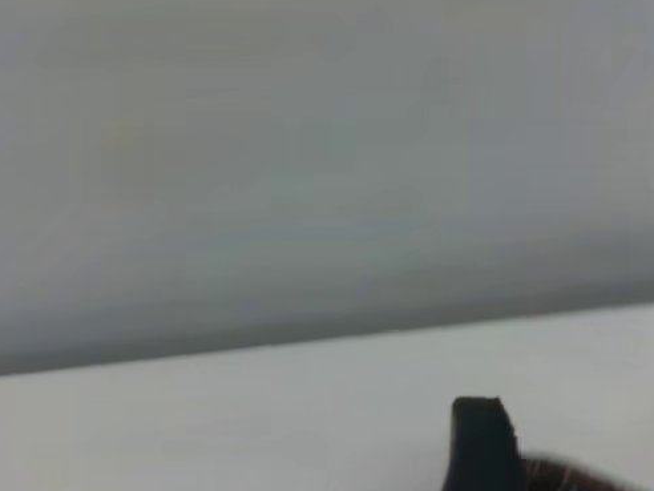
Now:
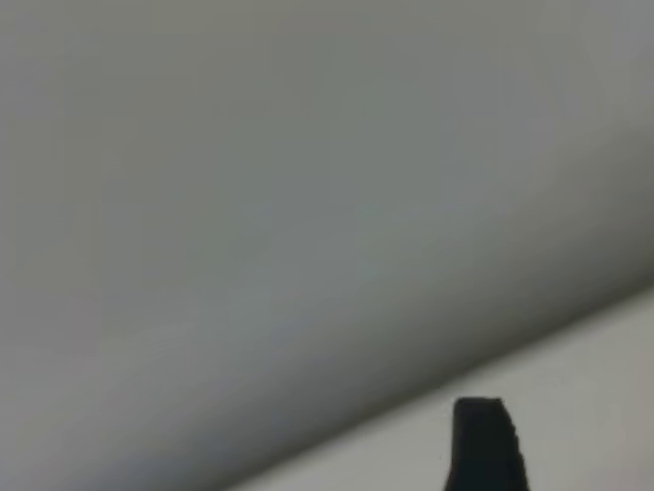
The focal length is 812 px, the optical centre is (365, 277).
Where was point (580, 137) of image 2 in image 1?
[463, 180]
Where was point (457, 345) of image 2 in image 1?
[325, 309]
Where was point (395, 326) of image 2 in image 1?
[285, 273]
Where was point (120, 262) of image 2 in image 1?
[113, 130]
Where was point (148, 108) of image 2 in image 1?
[184, 27]
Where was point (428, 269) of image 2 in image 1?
[325, 235]
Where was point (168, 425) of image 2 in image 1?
[84, 280]
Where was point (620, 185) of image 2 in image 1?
[480, 229]
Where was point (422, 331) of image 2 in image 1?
[302, 286]
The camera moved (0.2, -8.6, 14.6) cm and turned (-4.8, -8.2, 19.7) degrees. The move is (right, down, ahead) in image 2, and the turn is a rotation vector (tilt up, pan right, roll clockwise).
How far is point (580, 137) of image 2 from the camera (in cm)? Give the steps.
In image 1: (463, 180)
Lens distortion: small
With the camera's turn undone = (463, 180) rotated by (4.8, 8.2, -19.7) degrees = (532, 59)
Parallax in y = 59 - 137 = -78 px
Pixels from centre = 59 - 277 = -218 px
Depth = (focal length * move down - pixels from centre * move ahead) / parallax = (812 * (-8.6) - (-218) * 14.6) / (-78) = (-6983.2 - (-3182.8)) / (-78) = -3800.4 / (-78) = 48.7 cm
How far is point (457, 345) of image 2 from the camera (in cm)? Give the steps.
In image 1: (325, 309)
Lens distortion: small
With the camera's turn undone = (325, 309) rotated by (4.8, 8.2, -19.7) degrees = (441, 234)
Parallax in y = 234 - 345 = -111 px
Pixels from centre = 234 - 277 = -43 px
Depth = (focal length * move down - pixels from centre * move ahead) / parallax = (812 * (-8.6) - (-43) * 14.6) / (-111) = (-6983.2 - (-627.8)) / (-111) = -6355.4 / (-111) = 57.3 cm
